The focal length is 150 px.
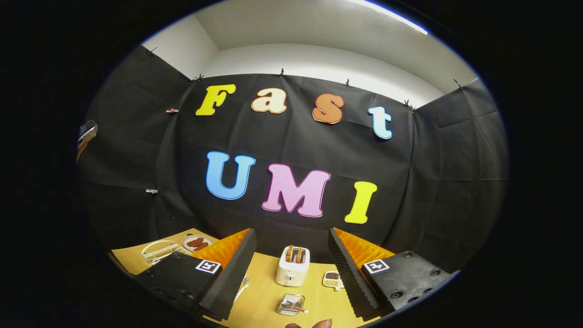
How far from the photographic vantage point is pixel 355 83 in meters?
0.907

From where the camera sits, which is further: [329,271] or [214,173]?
[214,173]

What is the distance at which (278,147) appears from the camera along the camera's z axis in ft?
2.739

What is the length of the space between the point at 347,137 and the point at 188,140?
1.074m

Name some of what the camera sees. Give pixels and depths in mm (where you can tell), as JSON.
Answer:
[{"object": "wooden table", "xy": [266, 291]}, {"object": "thin pale utensil", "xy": [242, 289]}, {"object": "white toaster", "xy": [293, 265], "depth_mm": 457}, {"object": "small clear basket", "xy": [290, 304]}, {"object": "plate", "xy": [196, 242], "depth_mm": 610}, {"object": "small divided dish", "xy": [333, 279], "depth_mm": 488}]

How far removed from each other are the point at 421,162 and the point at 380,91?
2.325 ft

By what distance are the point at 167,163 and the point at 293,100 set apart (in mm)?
1049

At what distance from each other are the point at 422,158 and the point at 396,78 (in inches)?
37.43

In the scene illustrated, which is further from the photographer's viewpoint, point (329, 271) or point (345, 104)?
point (345, 104)

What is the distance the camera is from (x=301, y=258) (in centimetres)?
52.3

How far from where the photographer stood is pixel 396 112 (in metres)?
0.842

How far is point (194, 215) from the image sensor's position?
832 millimetres

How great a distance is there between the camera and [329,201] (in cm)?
81.4

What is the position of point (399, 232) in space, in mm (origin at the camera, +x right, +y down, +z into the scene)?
(712, 486, 746)

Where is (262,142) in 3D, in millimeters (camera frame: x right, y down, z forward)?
(-192, -180, 837)

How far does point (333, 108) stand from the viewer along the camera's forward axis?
85.5 centimetres

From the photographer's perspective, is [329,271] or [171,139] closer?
[329,271]

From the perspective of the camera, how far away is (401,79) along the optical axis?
910mm
